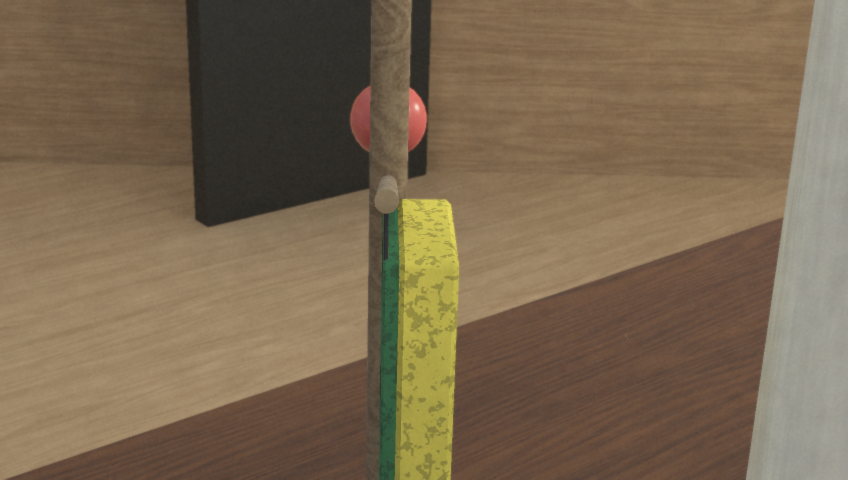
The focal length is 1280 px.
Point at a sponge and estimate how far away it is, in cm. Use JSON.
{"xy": [418, 342], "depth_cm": 47.9}
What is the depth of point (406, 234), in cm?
49.1
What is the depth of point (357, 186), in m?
3.180
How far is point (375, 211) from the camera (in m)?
0.629
